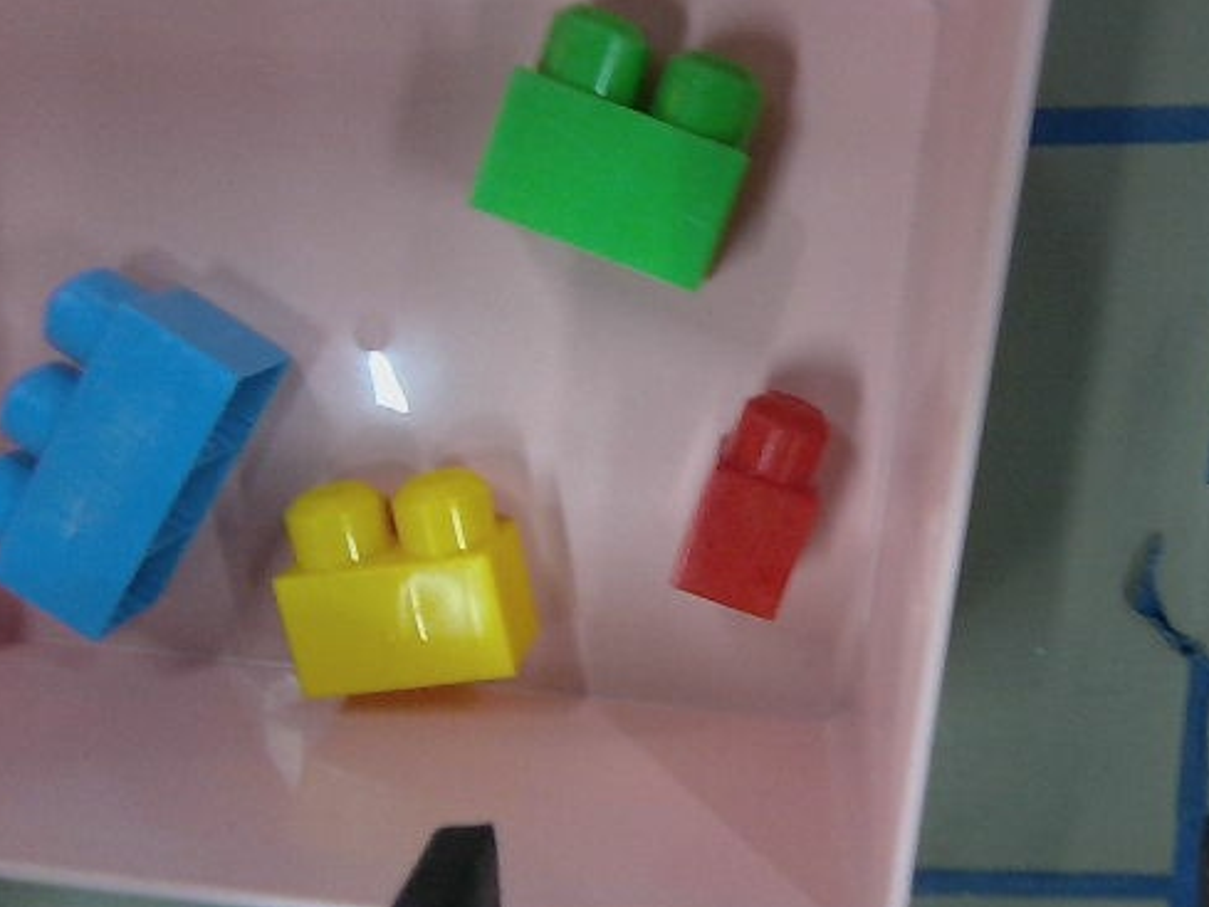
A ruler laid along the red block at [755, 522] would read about 6 cm.
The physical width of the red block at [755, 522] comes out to 3 cm.
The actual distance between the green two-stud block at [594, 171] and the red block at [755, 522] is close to 10 cm.
